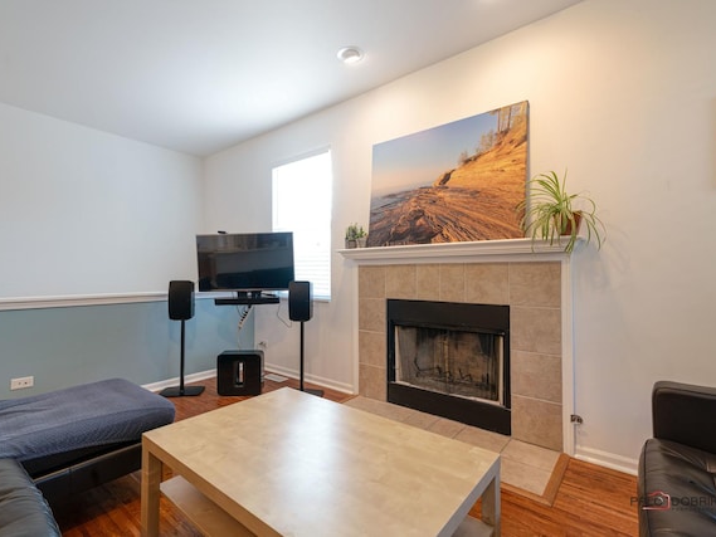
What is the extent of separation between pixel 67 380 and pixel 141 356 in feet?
1.84

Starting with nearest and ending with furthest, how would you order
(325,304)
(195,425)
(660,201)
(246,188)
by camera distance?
(195,425) → (660,201) → (325,304) → (246,188)

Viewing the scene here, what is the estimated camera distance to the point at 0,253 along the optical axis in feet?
10.5

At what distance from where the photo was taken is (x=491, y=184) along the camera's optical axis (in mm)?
2445

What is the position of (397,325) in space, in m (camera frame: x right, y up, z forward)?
(0.33, -0.48, 2.97)

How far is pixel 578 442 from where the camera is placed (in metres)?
2.15

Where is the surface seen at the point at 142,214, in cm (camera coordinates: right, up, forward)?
(-268, 67, 422)

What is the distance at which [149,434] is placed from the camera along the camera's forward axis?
57.1 inches

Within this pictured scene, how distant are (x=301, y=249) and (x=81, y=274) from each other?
2420mm

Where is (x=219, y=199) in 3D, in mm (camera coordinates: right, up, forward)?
(-1893, 945, 4662)

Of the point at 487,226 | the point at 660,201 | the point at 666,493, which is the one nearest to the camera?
the point at 666,493

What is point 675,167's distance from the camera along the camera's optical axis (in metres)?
1.90

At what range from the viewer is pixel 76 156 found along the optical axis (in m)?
3.67

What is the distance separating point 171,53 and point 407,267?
2426 mm

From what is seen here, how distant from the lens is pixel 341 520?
3.22 ft

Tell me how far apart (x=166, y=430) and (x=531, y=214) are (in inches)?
94.0

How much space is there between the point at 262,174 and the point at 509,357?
3286mm

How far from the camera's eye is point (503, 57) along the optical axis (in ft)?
8.06

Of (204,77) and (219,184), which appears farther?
(219,184)

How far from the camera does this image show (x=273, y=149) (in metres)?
3.99

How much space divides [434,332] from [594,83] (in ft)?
6.41

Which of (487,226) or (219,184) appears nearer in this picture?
(487,226)

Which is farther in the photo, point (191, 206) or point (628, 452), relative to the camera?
point (191, 206)
